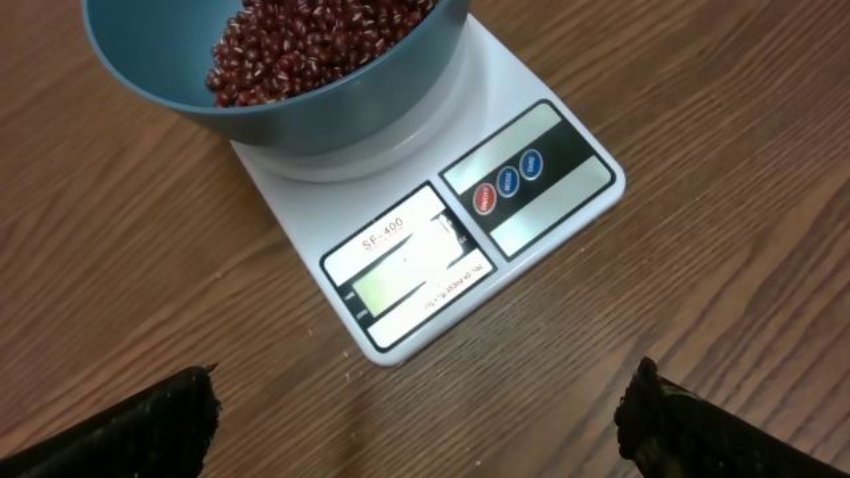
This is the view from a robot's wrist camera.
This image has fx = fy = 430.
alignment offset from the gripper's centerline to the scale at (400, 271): left by 0.5 in / down by 1.2 in
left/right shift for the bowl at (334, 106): left by 1.3 in
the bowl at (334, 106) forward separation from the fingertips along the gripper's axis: 3.3 in
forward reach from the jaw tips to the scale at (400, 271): 4.2 in
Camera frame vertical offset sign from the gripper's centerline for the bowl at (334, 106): up
